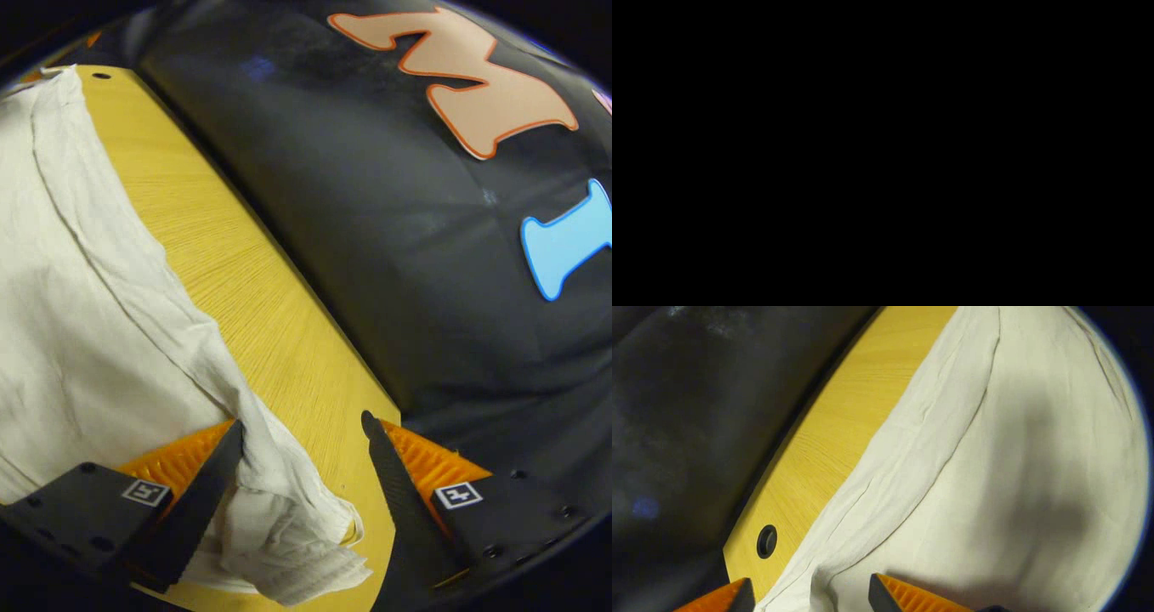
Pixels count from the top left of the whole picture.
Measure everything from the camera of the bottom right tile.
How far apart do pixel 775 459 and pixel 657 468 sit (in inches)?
7.48

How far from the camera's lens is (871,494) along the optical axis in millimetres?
207

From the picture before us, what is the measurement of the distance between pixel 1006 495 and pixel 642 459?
0.383 meters

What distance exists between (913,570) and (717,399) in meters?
0.319

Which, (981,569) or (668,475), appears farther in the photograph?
(668,475)

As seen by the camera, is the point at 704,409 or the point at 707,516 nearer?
the point at 704,409

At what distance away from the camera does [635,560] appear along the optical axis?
153 millimetres

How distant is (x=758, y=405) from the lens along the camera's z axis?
0.960ft

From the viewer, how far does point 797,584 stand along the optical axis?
19.4 cm

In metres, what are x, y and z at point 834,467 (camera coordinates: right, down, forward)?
(-0.054, 0.011, 0.255)

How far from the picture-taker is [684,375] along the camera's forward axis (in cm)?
19.0

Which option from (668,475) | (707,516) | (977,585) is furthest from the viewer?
(707,516)

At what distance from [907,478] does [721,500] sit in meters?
0.288

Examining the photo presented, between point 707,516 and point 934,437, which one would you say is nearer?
point 934,437

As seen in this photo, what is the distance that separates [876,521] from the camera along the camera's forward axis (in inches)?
7.44

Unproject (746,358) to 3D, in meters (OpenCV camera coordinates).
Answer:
(-0.178, -0.171, 0.254)

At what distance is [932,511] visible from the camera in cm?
16.8

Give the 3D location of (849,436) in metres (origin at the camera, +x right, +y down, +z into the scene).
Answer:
(-0.039, -0.031, 0.268)

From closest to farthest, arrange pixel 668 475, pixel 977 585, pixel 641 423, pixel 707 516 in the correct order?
pixel 977 585 → pixel 641 423 → pixel 668 475 → pixel 707 516

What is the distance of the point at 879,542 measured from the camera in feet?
0.581

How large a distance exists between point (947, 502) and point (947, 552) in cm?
4.0

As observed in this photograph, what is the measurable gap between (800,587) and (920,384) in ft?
0.896

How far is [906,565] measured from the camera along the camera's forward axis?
0.156 m
